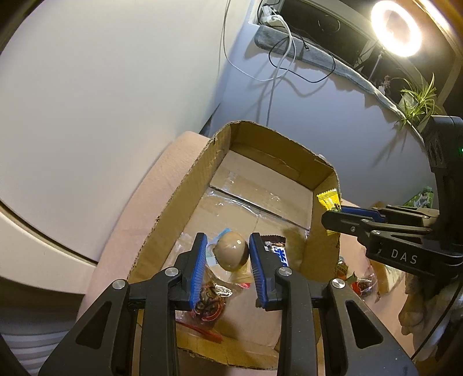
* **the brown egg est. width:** 2.3 centimetres.
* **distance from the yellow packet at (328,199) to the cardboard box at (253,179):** 11.6 centimetres.
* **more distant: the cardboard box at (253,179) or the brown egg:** The cardboard box.
